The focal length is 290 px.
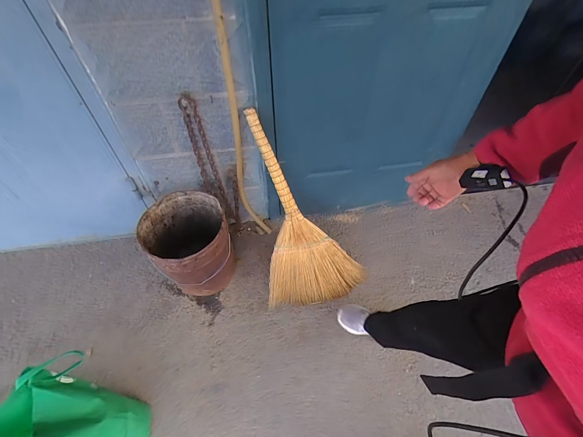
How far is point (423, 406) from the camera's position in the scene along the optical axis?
974mm

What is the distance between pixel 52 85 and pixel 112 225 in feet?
1.972

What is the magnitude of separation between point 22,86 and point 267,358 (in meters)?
1.116

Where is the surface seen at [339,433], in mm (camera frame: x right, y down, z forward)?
(155, 690, 935)

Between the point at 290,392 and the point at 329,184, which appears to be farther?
the point at 329,184

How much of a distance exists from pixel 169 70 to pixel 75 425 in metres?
0.963

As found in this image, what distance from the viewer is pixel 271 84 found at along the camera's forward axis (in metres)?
0.945

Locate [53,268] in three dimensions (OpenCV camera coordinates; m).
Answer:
(-1.004, 0.212, 1.231)

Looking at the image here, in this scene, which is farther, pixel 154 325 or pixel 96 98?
pixel 154 325

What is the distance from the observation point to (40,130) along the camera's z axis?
895 millimetres

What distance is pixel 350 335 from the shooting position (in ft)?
3.625

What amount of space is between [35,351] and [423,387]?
54.31 inches

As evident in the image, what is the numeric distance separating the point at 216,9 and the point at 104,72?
35.8cm

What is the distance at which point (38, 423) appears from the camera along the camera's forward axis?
2.304ft

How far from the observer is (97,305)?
1.151 m

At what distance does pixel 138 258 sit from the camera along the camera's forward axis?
1262 millimetres

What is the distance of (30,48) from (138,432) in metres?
1.084

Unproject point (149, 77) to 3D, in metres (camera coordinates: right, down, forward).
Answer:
(-0.406, -0.403, 0.833)

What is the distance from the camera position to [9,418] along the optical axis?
0.725 meters

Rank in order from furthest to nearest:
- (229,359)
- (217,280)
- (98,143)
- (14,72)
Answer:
(217,280), (229,359), (98,143), (14,72)

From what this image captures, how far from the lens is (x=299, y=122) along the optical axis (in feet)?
3.591

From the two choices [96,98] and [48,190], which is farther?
[48,190]

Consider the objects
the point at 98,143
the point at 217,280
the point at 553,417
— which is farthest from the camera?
the point at 217,280
